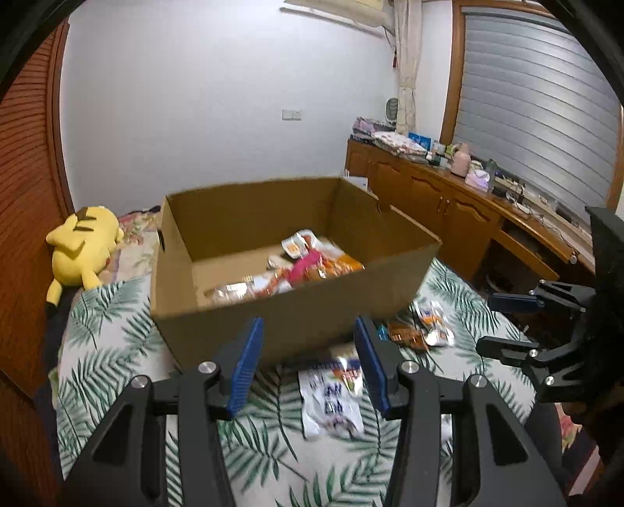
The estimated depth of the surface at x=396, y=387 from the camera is 7.0 centimetres.
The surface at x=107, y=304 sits 26.8 centimetres from the camera.
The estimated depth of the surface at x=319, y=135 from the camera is 196.1 centimetres.
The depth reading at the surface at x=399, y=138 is 167.2 centimetres.
